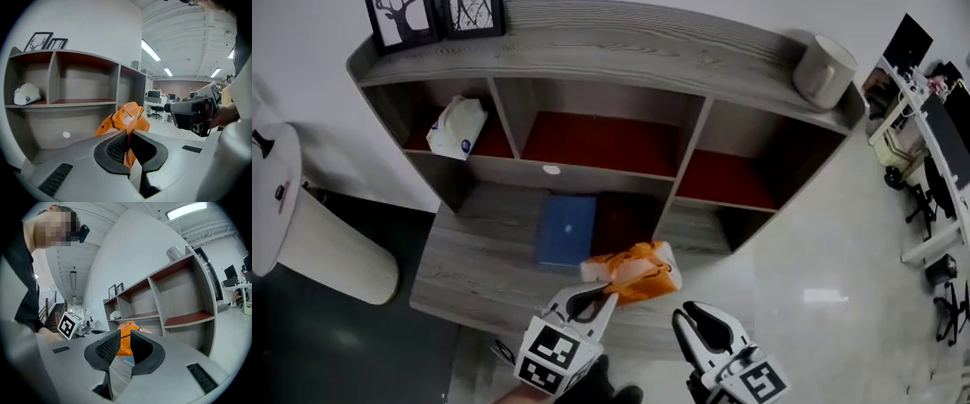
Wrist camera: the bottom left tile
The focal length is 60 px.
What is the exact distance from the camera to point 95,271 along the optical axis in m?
1.353

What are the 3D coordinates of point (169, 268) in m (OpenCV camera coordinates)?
(0.218, -0.166, 0.236)

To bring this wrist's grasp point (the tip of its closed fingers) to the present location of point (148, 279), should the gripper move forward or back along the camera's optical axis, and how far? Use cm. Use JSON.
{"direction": "forward", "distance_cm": 19.0}

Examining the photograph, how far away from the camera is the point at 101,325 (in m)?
1.264

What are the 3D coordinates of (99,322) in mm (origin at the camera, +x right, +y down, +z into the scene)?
(-685, 521, 1391)

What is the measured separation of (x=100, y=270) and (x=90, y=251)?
3.028 ft

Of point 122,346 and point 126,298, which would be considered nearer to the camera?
point 122,346

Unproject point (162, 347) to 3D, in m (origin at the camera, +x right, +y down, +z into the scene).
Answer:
(0.039, 0.050, 0.050)

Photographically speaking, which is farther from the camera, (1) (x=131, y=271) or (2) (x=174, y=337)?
(1) (x=131, y=271)

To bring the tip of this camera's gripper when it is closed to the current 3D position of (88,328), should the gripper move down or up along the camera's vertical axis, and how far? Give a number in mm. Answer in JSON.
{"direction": "down", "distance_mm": 45}

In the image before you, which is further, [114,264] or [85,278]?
[85,278]

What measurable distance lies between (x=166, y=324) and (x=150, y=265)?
416 millimetres

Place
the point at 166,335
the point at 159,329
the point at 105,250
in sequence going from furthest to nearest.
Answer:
the point at 105,250 > the point at 159,329 > the point at 166,335

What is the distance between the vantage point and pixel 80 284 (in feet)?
8.058

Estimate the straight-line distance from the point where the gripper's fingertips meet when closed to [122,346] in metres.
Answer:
0.092

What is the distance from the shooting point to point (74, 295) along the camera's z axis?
305.0 cm

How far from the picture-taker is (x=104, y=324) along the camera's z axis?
1.132 meters

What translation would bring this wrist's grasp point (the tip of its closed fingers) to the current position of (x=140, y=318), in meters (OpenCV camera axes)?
(0.099, 0.048, 0.251)

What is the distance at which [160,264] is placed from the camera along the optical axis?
34.0cm

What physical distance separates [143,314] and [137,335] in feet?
1.186

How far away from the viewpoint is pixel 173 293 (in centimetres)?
31.2

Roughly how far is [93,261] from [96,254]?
21.7cm

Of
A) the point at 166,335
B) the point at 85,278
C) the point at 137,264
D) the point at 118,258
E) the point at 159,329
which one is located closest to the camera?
the point at 166,335

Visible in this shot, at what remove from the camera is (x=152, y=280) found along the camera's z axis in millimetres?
315

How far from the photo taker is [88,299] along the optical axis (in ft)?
6.729

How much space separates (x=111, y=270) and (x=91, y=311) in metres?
1.205

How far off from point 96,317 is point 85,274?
1768 mm
